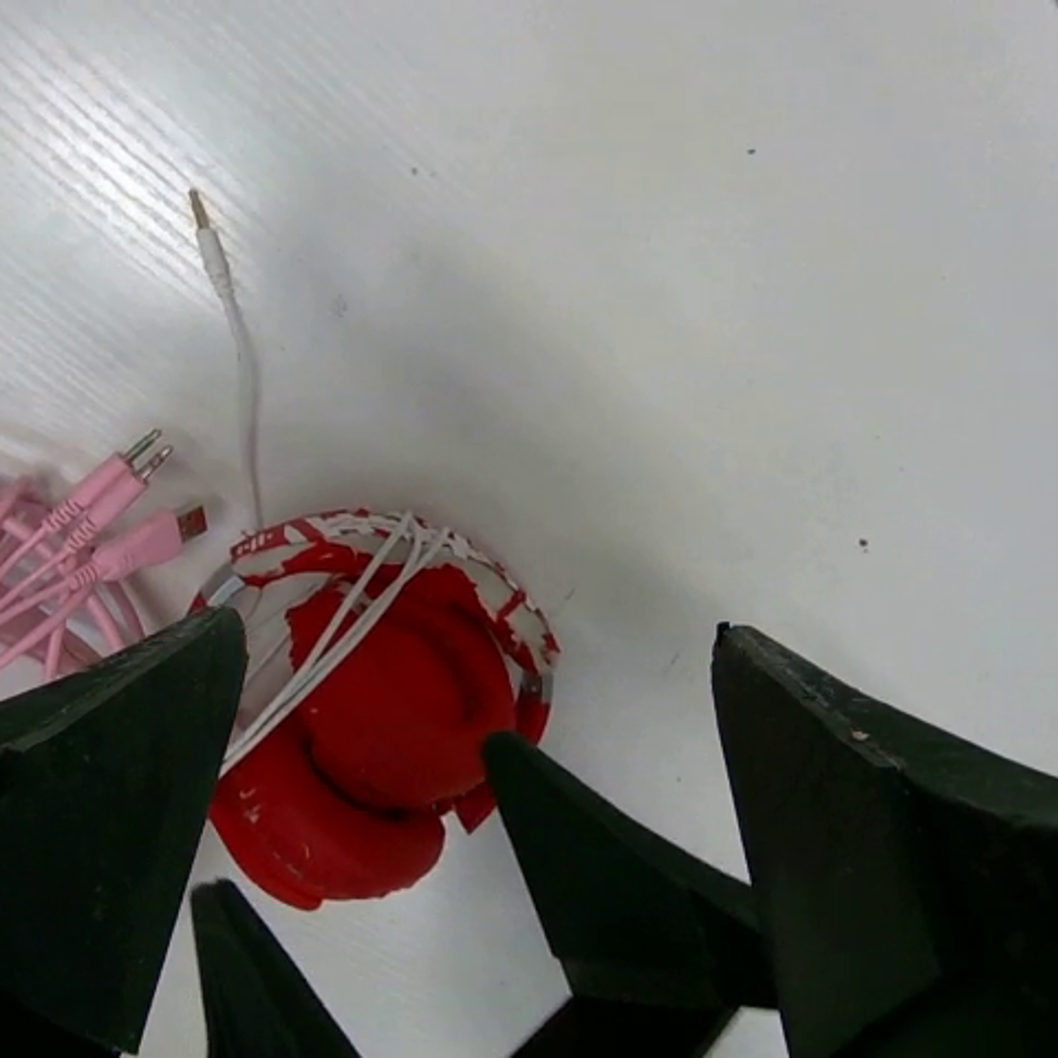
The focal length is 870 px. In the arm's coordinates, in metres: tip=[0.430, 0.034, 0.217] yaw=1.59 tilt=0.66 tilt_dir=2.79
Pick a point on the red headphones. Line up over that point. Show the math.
Red headphones: pixel (380, 728)
Going straight down, the gripper lands at: (354, 443)
Error right in the picture ~ -0.001 m
Error up in the picture ~ -0.090 m
Picture right, in the arm's axes = (cos(yaw), sin(yaw)) = (cos(1.59), sin(1.59)) = (-0.019, 1.000)
Picture up, in the arm's axes = (-sin(yaw), cos(yaw)) = (-1.000, -0.019)
Move = error right * picture right + error up * picture up = -0.001 * (-0.019, 1.000) + (-0.090) * (-1.000, -0.019) = (0.090, 0.001) m
Target = tip + move = (0.430, 0.034) + (0.090, 0.001) = (0.520, 0.035) m
Length of the move = sqrt(0.090**2 + 0.001**2) = 0.090 m
Already lined up (within 0.02 m)? 0.090 >= 0.02, so no
